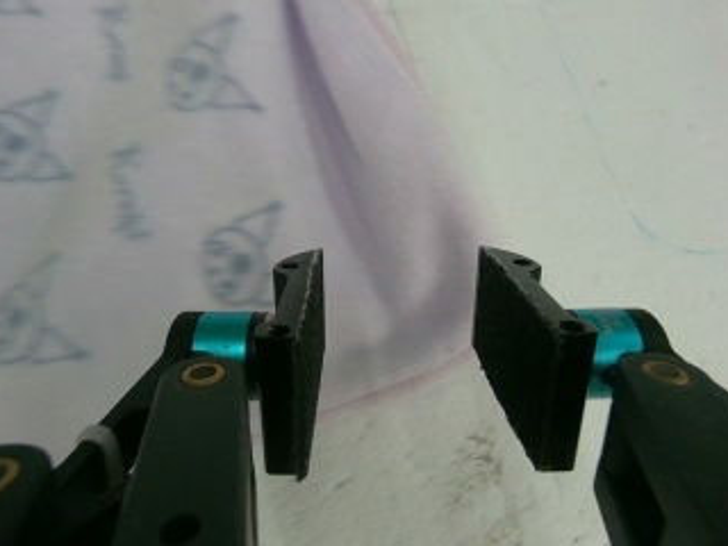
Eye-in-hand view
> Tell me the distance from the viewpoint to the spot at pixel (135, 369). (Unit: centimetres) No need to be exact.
13 cm
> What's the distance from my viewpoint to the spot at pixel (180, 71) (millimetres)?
148 mm
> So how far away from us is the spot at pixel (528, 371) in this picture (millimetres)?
84 mm
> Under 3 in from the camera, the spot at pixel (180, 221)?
No
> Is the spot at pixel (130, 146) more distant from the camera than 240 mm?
No
